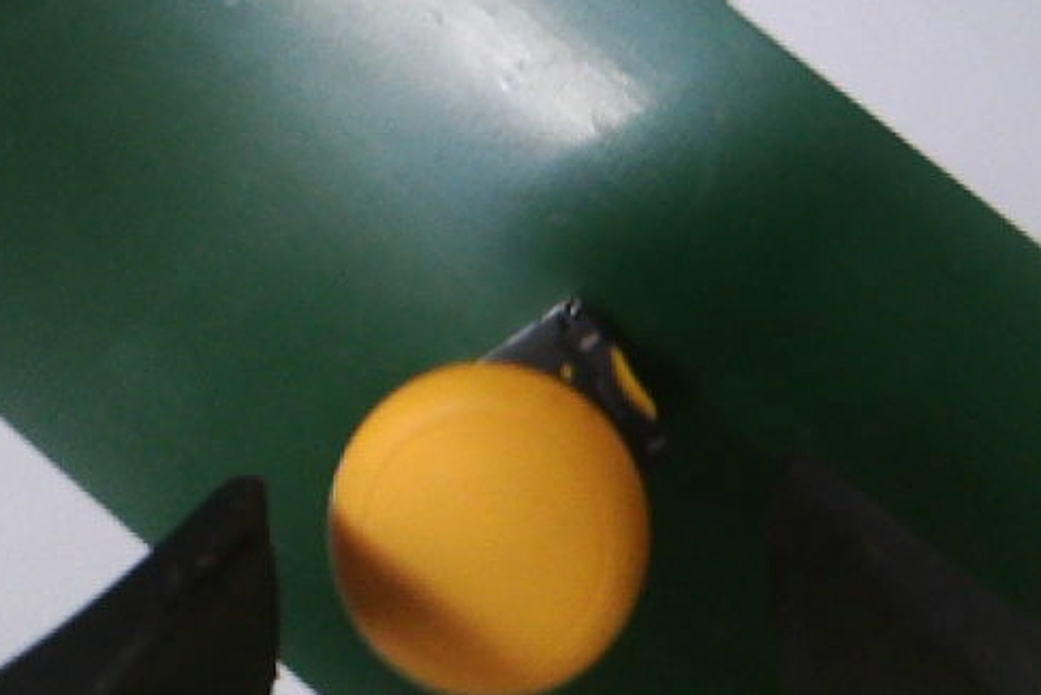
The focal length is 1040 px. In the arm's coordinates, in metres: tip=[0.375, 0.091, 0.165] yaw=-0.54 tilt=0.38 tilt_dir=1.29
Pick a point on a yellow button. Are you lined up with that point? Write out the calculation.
Yellow button: pixel (488, 505)
Where the gripper would land: (533, 548)
Gap right in the image ≈ -0.004 m
Gap up in the image ≈ 0.005 m
Image right, in the arm's axes = (cos(yaw), sin(yaw)) = (cos(-0.54), sin(-0.54)) = (0.858, -0.514)
Image up, in the arm's axes = (-sin(yaw), cos(yaw)) = (0.514, 0.858)
Move = gap right × image right + gap up × image up = -0.004 × (0.858, -0.514) + 0.005 × (0.514, 0.858) = (-0.001, 0.006) m
New position = tip + move = (0.375, 0.091) + (-0.001, 0.006) = (0.374, 0.097) m
Length of the move = √((-0.001)² + 0.006²) = 0.006 m
Lined up (within 0.02 m)? 0.006 < 0.02, so yes
